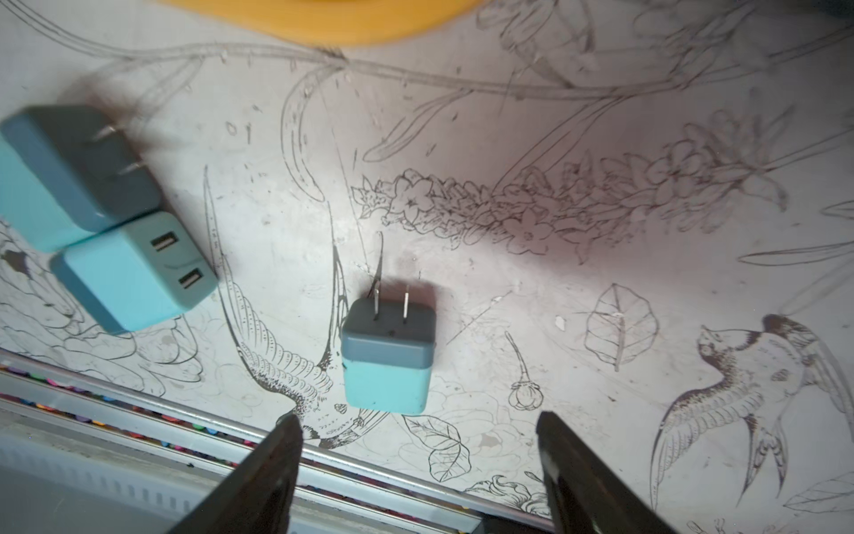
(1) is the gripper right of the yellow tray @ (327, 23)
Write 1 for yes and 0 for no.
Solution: 1
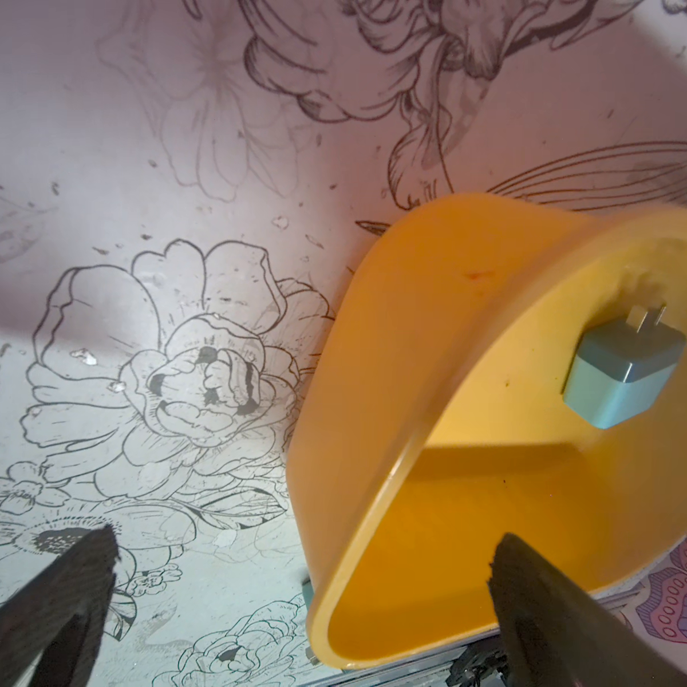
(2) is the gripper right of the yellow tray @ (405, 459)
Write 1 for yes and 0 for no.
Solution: 0
